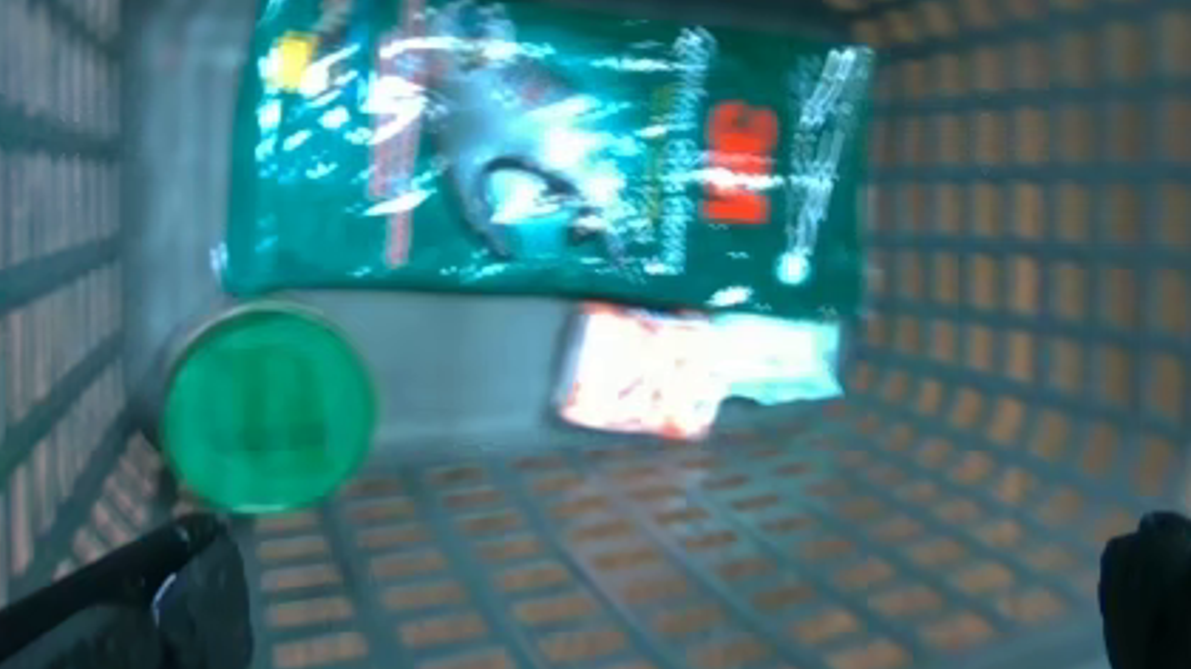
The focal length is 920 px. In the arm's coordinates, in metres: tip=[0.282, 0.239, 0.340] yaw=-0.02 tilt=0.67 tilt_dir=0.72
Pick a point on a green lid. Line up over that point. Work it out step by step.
Green lid: at (267, 403)
Spot straight below the gripper: (314, 317)
Offset right in the picture ≈ -0.014 m
Offset up in the picture ≈ -0.026 m
Picture right, in the arm's axes = (cos(yaw), sin(yaw)) = (cos(-0.02), sin(-0.02)) = (1.000, -0.020)
Picture up, in the arm's axes = (-sin(yaw), cos(yaw)) = (0.020, 1.000)
Move = offset right * picture right + offset up * picture up = -0.014 * (1.000, -0.020) + (-0.026) * (0.020, 1.000) = (-0.015, -0.026) m
Target = tip + move = (0.282, 0.239) + (-0.015, -0.026) = (0.267, 0.213) m
Distance to move = sqrt((-0.015)^2 + (-0.026)^2) = 0.030 m
Lined up before the move (within 0.02 m)? 0.030 >= 0.02, so no
